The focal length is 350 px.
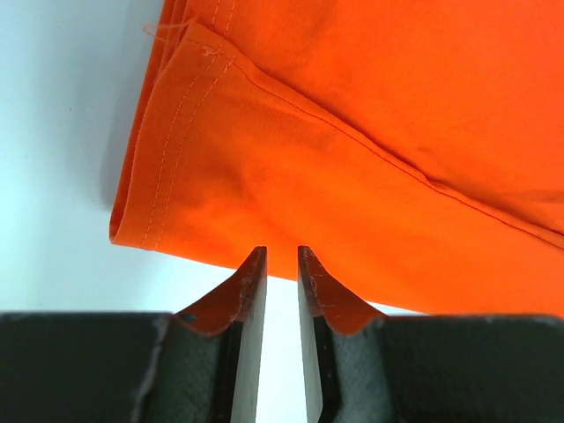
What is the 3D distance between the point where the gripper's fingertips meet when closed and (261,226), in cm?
4.0

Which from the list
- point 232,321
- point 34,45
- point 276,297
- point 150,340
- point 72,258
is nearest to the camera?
point 150,340

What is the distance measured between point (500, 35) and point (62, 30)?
0.185 meters

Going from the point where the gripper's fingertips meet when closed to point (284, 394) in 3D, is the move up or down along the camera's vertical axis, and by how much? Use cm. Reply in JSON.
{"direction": "down", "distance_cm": 13.0}

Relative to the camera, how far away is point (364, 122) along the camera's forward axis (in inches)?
6.38

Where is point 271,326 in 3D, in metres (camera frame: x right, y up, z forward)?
(-0.016, -0.076, 0.234)

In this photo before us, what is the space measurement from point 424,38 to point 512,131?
0.077 m

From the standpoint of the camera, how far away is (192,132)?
0.477 feet

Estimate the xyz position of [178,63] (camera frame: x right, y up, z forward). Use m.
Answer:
(-0.044, 0.058, 0.127)

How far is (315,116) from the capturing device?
0.491 feet

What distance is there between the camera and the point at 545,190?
208 millimetres

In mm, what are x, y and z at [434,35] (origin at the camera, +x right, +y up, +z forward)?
(61, 79, 148)

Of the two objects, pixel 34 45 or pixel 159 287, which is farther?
pixel 159 287

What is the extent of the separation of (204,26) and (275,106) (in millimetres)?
40

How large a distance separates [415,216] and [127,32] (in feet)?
0.539

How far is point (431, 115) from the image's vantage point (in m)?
0.169

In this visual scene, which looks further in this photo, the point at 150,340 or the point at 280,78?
the point at 280,78

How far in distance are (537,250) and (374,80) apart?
16.1 cm

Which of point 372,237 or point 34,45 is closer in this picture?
point 34,45

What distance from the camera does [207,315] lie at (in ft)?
0.245

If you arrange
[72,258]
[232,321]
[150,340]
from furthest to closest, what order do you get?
[72,258]
[232,321]
[150,340]

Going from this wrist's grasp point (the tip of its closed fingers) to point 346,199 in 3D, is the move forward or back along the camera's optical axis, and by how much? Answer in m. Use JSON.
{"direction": "forward", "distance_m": 0.031}

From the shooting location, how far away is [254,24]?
135mm

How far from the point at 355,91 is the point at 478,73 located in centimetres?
6.1

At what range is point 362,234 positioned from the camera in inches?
7.82

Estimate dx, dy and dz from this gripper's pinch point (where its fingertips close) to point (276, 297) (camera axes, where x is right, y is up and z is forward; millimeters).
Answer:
(-10, -35, 72)

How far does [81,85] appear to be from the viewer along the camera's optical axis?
13.9 centimetres
